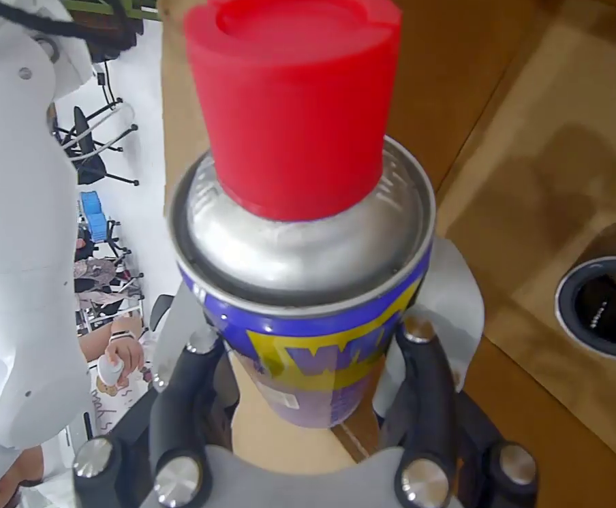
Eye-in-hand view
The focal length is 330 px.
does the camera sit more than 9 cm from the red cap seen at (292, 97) No
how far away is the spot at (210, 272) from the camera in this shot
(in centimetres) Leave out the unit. 7.3
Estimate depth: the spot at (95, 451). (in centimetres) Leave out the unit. 7.1
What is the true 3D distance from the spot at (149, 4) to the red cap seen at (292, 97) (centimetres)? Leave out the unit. 179.3
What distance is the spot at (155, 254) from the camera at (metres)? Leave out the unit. 3.076
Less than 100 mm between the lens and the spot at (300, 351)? Yes
